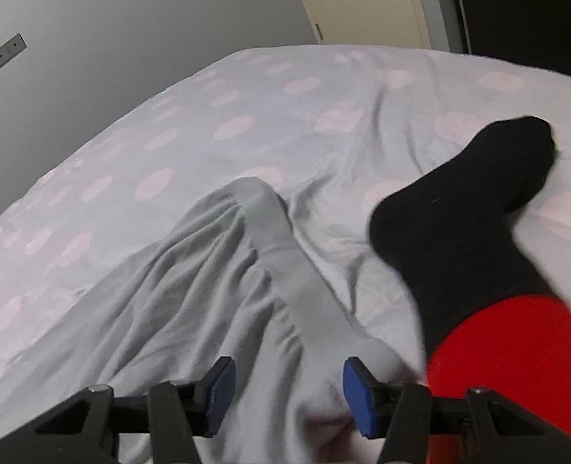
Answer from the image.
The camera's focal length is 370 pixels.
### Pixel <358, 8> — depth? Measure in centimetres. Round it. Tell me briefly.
Pixel <358, 8> appears at a camera distance of 169 centimetres.

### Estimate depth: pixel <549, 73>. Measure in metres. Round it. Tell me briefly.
The distance between the lens and pixel <549, 73> is 0.41 metres.

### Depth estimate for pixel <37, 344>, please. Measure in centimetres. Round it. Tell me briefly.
Pixel <37, 344> appears at a camera distance of 34 centimetres.

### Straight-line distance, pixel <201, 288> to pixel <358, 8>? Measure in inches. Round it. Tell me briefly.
From pixel <201, 288> to pixel <358, 8> it is 76 inches.

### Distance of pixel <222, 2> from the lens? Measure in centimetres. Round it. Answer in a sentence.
In this image, the depth of pixel <222, 2> is roughly 169 centimetres.

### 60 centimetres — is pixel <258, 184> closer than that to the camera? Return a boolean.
True

